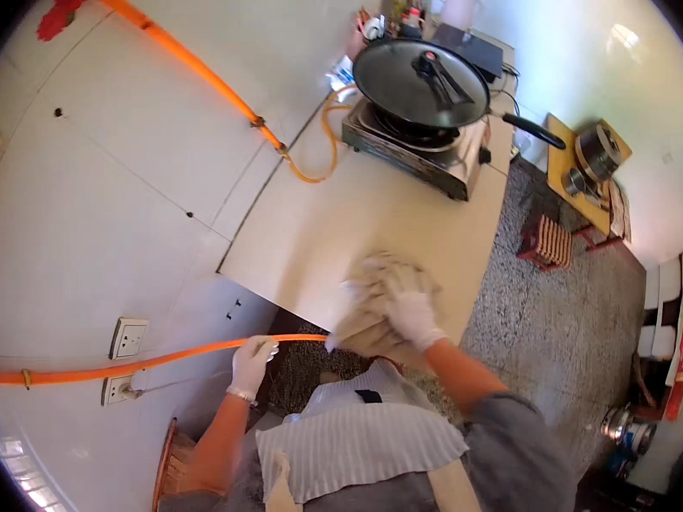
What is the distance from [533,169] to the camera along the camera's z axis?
1.534 m

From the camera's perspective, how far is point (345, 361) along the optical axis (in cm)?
129.2

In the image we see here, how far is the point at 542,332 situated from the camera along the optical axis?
123.8 centimetres

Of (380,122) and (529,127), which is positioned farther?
(380,122)

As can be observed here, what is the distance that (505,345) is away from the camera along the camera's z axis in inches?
48.95

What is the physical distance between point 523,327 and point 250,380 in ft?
4.986

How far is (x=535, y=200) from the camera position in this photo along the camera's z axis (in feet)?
4.864

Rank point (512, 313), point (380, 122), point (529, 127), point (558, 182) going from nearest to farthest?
point (529, 127) < point (380, 122) < point (558, 182) < point (512, 313)

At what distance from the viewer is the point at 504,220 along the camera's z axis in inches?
56.22

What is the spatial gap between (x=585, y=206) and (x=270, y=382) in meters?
1.945

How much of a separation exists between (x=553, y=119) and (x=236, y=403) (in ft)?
6.295

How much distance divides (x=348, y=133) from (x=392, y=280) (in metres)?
0.371

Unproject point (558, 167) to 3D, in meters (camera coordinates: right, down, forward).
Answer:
(1.159, -0.474, 0.983)

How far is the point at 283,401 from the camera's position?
3.970ft

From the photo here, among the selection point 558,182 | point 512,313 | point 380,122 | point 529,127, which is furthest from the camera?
point 512,313

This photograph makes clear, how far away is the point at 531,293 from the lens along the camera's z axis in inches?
51.51

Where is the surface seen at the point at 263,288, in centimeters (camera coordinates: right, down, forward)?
(-17.7, 7.4, 57.9)

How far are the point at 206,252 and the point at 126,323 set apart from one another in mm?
242

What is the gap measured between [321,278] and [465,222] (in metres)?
0.377

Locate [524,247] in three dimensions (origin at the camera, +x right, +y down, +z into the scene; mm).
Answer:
(1175, -57, 1387)

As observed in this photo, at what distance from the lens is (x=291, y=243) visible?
1.931 feet

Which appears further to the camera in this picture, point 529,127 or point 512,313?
point 512,313
